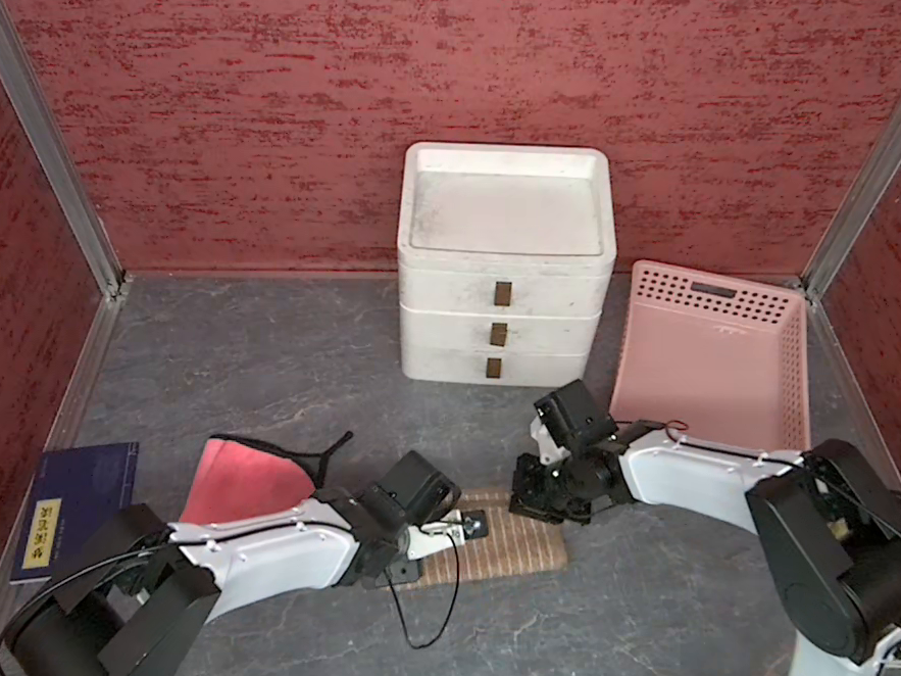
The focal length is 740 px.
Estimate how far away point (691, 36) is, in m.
0.943
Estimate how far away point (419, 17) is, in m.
0.920
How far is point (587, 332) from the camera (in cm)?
99.8
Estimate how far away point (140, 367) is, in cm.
111.9
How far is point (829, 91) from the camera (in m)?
1.007
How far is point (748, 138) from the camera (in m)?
1.061
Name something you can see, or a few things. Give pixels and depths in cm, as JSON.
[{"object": "white three-drawer storage box", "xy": [507, 254], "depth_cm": 91.6}]
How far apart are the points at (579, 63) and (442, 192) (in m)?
0.245
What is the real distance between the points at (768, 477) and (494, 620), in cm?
43.8
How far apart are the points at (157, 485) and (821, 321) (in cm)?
108.4
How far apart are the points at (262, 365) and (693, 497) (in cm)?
69.3
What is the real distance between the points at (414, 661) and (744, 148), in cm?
83.5
